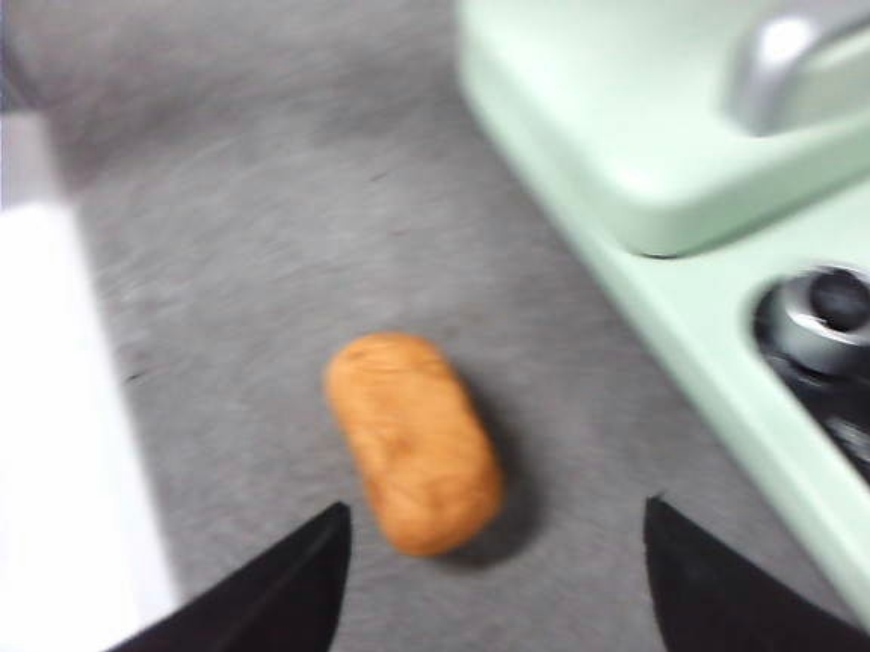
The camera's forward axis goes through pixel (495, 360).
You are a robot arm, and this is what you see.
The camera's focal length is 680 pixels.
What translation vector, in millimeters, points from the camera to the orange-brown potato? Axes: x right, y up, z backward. (-26, -31, -234)
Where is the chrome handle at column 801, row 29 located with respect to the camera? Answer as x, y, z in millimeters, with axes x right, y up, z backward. (98, 106, -219)
